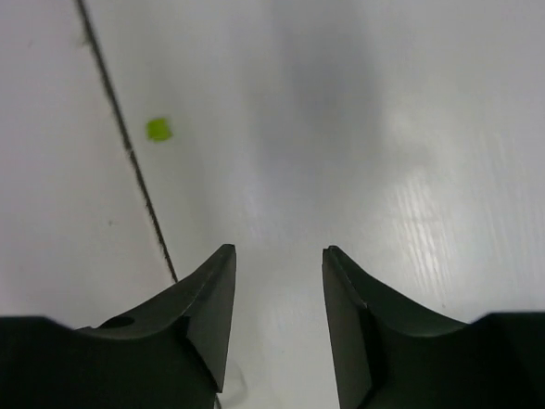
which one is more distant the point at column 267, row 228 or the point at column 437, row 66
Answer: The point at column 267, row 228
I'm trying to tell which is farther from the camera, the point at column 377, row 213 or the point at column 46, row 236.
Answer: The point at column 46, row 236
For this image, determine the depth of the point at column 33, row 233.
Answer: 15.2 inches
